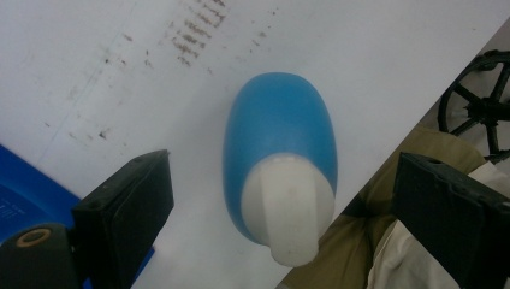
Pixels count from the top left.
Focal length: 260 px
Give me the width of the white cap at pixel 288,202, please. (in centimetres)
3.2 cm
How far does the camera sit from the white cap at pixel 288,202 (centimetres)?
8.4 cm
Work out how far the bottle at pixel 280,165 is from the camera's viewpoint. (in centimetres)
9.3 cm
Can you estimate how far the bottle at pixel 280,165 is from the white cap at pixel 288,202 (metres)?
0.015 m
